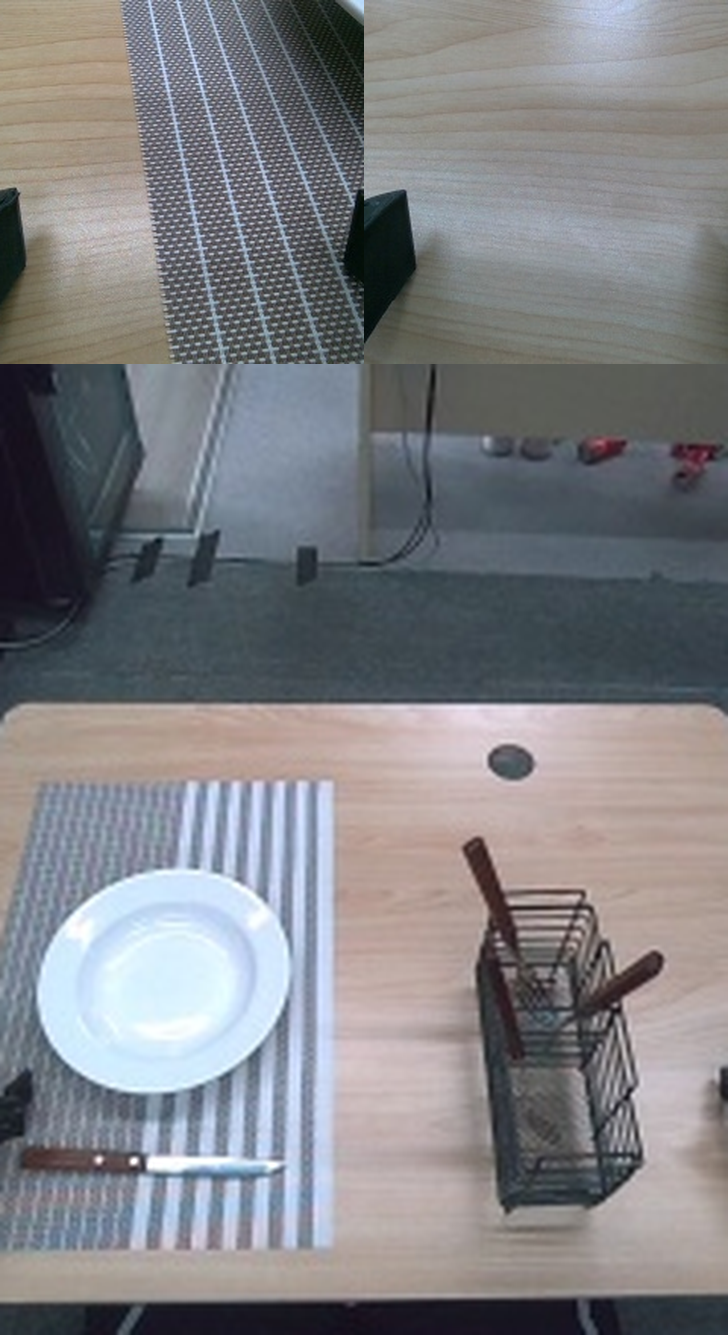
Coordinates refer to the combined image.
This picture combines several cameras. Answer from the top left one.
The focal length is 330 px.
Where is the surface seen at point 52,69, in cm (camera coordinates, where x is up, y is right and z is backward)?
(4.7, -5.4, -13.1)

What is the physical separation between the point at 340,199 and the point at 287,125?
33 mm

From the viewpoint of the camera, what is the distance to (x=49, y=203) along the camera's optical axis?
105 mm

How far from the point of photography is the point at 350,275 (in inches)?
4.03

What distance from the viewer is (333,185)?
0.12m

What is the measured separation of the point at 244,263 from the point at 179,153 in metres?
0.04

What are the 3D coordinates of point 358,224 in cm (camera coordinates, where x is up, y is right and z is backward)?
(-1.1, 4.4, -8.6)

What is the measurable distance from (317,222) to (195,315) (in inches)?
1.97

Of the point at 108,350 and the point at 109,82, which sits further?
the point at 109,82

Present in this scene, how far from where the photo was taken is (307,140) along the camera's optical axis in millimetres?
124

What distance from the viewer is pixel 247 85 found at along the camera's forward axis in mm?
135

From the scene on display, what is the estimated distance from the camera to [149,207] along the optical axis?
4.25 inches

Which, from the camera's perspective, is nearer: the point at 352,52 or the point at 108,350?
the point at 108,350

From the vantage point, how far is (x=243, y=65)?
14.0 cm

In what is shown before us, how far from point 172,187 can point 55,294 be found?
4.9cm

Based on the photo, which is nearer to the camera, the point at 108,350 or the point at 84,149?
the point at 108,350

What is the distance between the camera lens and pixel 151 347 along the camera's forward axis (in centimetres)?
8.9
